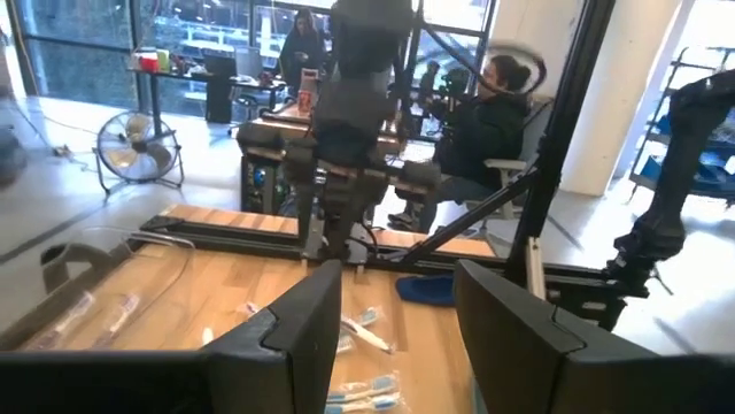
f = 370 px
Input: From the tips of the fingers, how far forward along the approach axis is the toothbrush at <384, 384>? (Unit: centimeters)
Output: The toothbrush at <384, 384> is 27.1cm ahead.
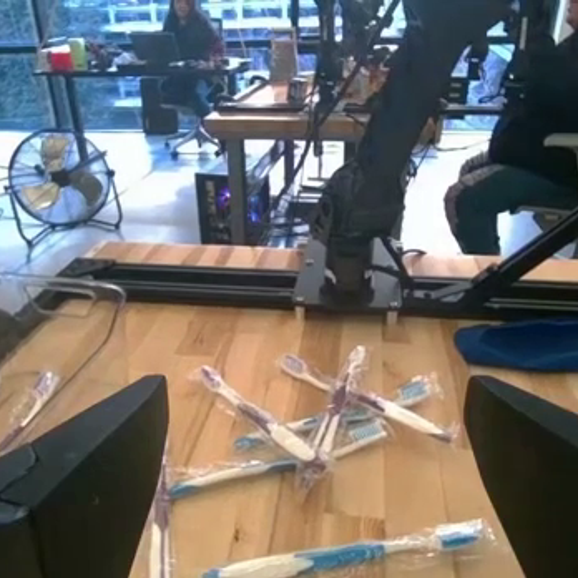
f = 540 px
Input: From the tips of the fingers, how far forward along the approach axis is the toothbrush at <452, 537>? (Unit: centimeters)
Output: The toothbrush at <452, 537> is 18.8cm ahead.
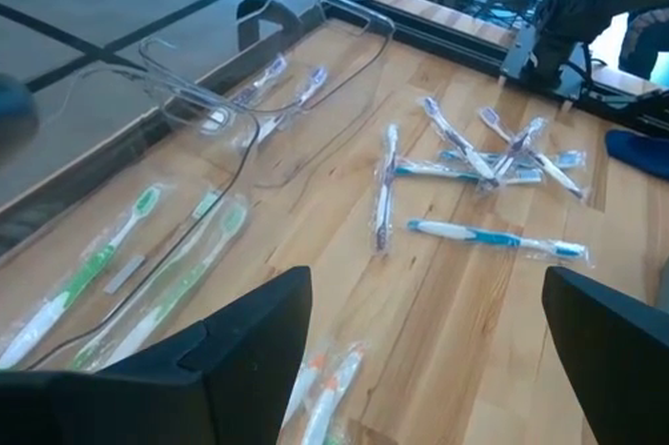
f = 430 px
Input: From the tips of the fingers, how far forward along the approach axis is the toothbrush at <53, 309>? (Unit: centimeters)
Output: The toothbrush at <53, 309> is 18.0cm ahead.
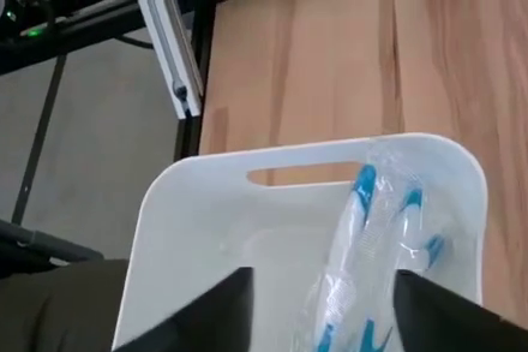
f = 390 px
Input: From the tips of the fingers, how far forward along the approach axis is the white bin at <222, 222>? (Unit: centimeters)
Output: The white bin at <222, 222> is 9.4cm ahead.
